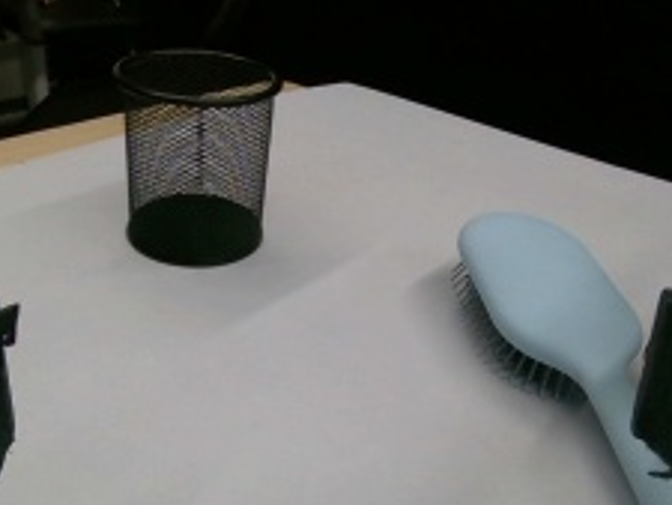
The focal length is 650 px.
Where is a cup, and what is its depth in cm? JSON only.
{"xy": [198, 156], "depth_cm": 33.3}
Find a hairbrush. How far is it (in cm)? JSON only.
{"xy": [560, 312], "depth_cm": 29.5}
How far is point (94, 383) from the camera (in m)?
0.285
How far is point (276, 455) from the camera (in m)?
0.261
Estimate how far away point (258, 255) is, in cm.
39.1
